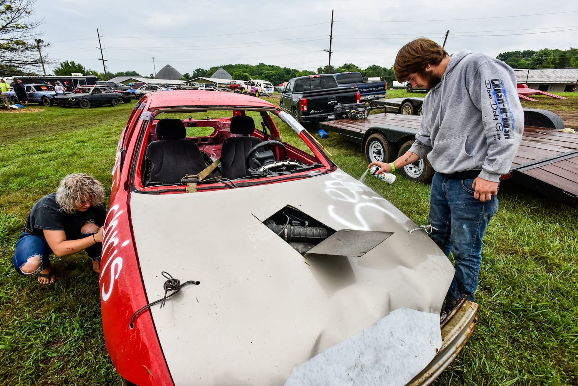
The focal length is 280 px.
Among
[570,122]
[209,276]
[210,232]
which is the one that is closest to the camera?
[209,276]

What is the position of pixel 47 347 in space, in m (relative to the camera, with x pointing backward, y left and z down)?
(-1.90, 1.63, 1.04)

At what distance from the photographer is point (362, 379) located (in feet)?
3.45

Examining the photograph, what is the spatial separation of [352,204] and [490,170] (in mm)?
828

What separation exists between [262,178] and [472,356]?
185 centimetres

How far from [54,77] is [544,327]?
1560 inches

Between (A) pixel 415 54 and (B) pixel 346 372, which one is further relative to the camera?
(A) pixel 415 54

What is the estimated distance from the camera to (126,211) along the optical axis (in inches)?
67.9

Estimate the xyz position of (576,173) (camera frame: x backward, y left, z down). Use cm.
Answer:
(-311, -317, -21)

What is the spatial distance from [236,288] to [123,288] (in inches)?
20.6

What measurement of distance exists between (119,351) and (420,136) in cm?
218

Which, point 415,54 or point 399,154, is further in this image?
point 399,154

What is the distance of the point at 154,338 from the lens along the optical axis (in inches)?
42.9

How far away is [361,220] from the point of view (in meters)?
1.84

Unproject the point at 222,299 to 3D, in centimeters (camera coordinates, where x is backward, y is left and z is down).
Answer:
(-122, 29, 46)

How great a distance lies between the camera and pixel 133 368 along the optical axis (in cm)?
107

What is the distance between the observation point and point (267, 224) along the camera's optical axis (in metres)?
1.75

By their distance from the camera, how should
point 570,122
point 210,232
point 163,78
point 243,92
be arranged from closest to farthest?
point 210,232, point 570,122, point 243,92, point 163,78

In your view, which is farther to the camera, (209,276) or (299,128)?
(299,128)

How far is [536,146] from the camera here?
12.9 feet

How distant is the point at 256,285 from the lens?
4.26ft

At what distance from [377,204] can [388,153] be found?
2.76 m

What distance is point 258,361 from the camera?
1.05m
